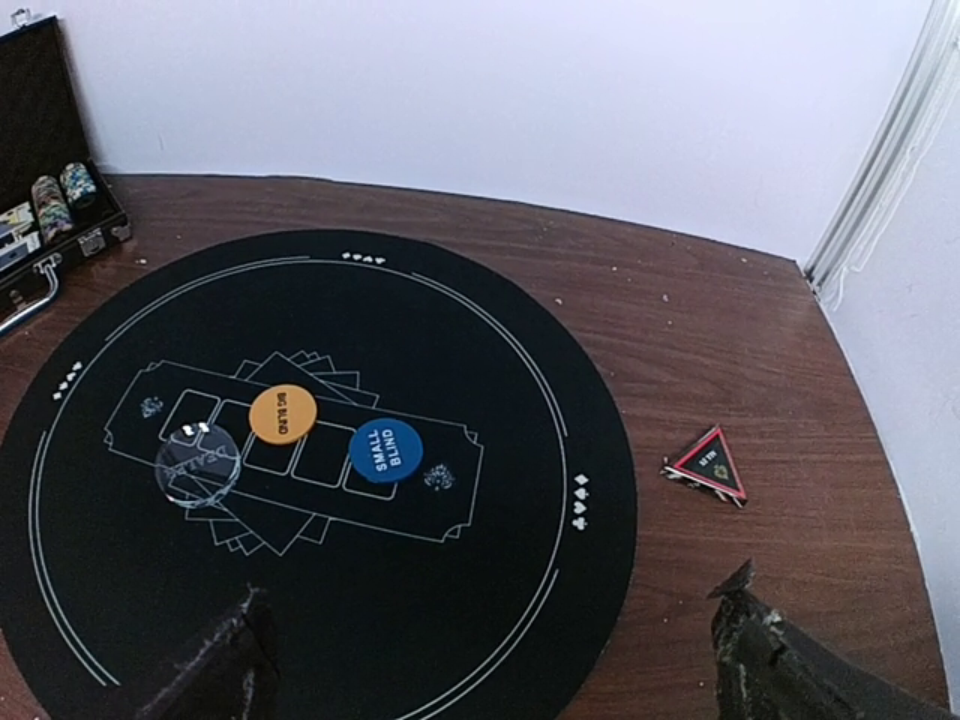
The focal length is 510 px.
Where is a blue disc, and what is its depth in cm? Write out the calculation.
Location: (384, 446)
Endpoints: (348, 450), (422, 450)
Size in pixels = 422 - 348 = 74 px
Actual size ≈ 4.8 cm
Distance from the camera = focal length × actual size / size in pixels = 510 × 4.8 / 74 = 33.1 cm
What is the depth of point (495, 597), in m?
0.27
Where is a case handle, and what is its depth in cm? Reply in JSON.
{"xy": [48, 266], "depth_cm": 37.1}
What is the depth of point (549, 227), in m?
0.53
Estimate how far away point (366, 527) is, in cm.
28.9
